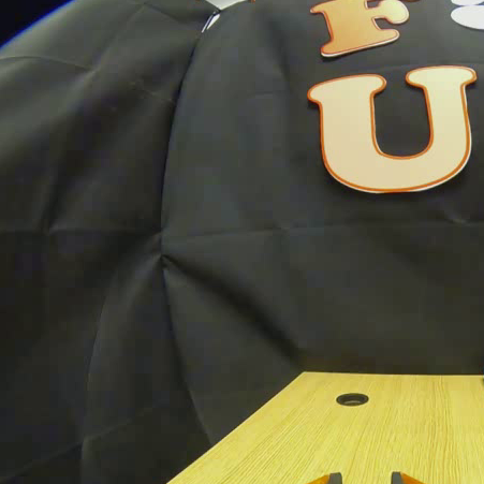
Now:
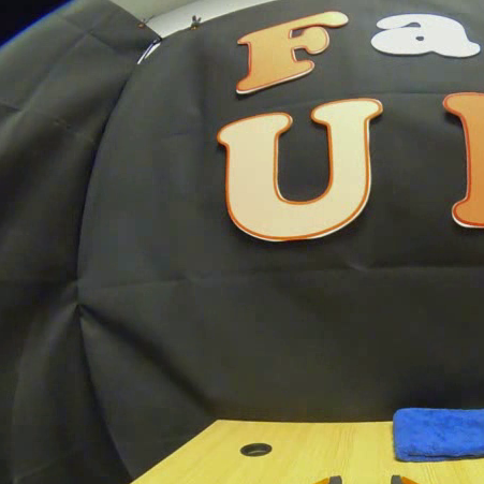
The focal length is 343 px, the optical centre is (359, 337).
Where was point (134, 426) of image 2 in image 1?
[220, 380]
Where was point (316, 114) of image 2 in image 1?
[410, 77]
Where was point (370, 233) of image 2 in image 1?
[470, 189]
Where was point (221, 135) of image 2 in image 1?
[312, 94]
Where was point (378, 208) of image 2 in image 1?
[478, 166]
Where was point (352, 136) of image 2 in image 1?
[450, 99]
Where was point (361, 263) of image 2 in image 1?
[460, 217]
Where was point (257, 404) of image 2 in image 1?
[350, 354]
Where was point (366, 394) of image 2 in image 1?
[465, 344]
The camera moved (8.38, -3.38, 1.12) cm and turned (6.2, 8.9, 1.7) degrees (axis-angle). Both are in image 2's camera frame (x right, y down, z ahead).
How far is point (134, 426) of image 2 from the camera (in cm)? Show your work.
Match in image 1: (220, 380)
Lens distortion: too large to triangulate
Estimated depth ~ 59.9 cm
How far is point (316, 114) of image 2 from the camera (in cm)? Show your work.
Match in image 1: (410, 77)
Lens distortion: too large to triangulate
Estimated depth ~ 52.8 cm
